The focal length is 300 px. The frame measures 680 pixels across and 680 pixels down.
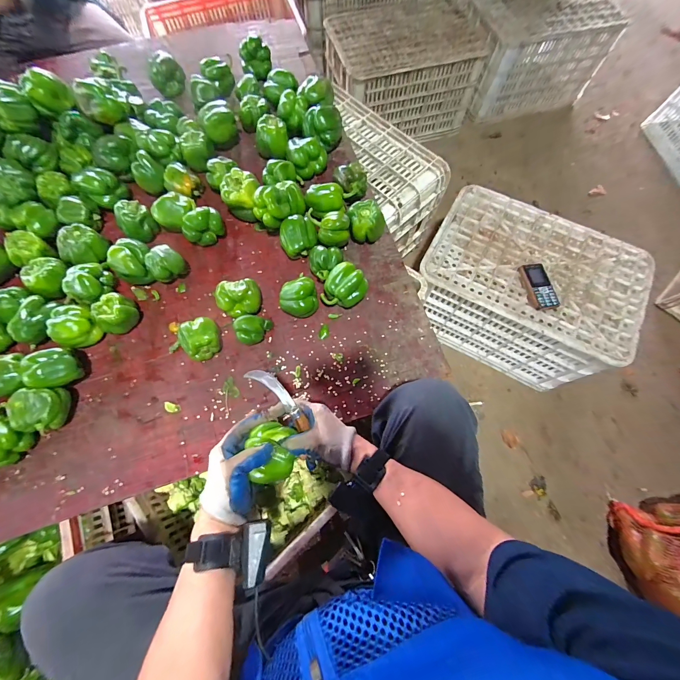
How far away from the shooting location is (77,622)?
0.350 m

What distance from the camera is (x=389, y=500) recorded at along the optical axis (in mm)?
404

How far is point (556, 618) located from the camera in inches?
9.24

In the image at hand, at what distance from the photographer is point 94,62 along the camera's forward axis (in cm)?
75.6

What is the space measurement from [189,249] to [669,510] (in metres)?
1.271

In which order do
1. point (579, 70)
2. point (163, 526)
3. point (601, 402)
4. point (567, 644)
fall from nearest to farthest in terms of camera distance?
point (567, 644) → point (163, 526) → point (601, 402) → point (579, 70)

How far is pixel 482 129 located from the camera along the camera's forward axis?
1.238 m

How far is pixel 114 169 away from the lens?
25.91 inches

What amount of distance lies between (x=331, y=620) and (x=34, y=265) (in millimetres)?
761

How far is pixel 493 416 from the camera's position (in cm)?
86.7

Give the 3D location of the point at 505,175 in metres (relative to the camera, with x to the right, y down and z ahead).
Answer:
(0.684, -0.677, 1.237)

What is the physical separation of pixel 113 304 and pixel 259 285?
0.269 m

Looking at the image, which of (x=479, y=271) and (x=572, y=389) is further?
(x=572, y=389)

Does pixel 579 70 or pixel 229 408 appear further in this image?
pixel 579 70

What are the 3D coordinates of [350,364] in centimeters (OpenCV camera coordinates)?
(2.0, 4.8, 59.5)

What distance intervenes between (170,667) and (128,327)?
20.37 inches

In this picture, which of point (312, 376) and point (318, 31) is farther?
point (318, 31)

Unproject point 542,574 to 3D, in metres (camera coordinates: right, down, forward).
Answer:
(0.193, 0.223, 0.285)

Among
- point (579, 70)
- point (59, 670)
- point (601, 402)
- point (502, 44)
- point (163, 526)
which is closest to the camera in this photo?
point (59, 670)

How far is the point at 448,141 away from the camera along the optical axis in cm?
108.6

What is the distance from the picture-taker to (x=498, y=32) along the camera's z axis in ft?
3.485

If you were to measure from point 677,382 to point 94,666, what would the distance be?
4.574 ft

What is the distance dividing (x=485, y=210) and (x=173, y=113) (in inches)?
31.90
